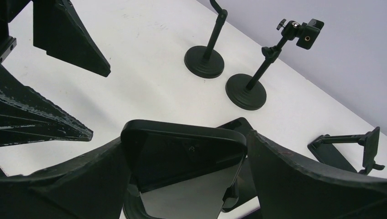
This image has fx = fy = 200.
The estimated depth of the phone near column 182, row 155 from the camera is 12 centimetres.
